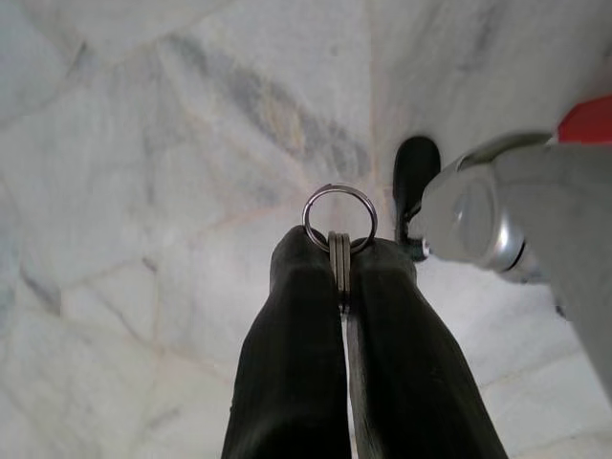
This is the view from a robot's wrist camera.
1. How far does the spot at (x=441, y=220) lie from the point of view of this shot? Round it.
It's about 33 centimeters away.
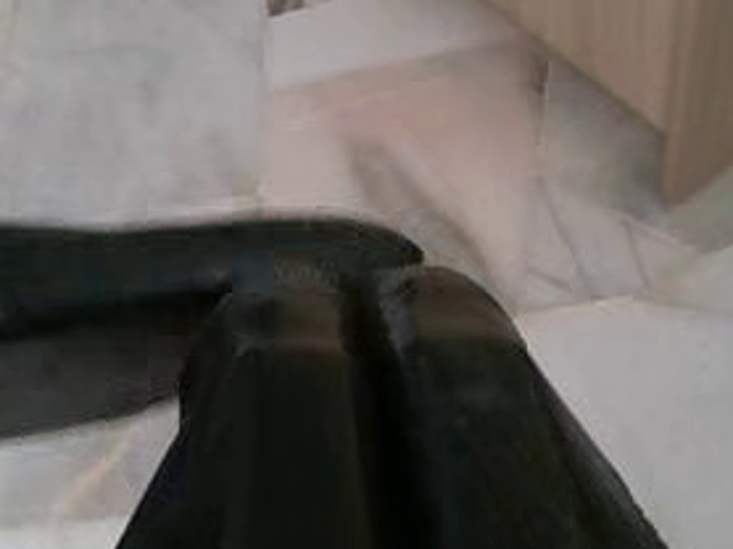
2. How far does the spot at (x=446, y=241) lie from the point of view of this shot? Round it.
It's about 98 centimeters away.
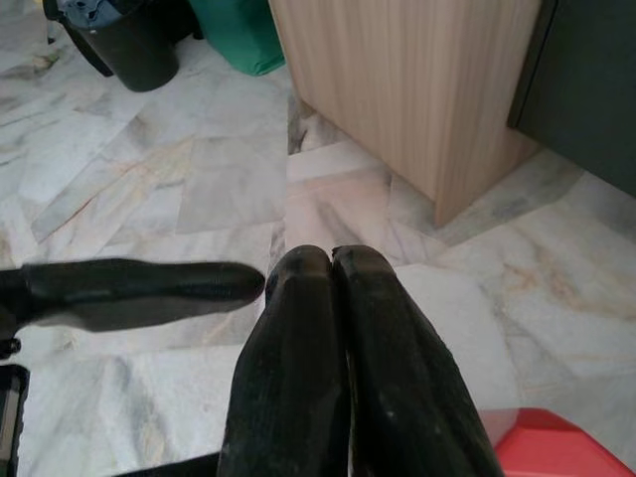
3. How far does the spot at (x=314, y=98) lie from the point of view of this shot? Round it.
It's about 109 centimeters away.
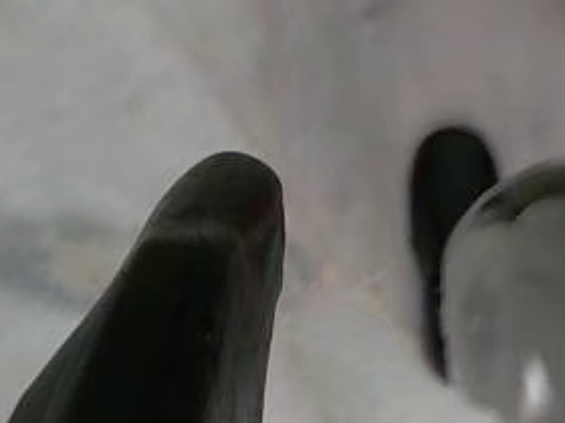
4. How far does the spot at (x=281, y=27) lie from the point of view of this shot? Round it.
It's about 62 centimeters away.
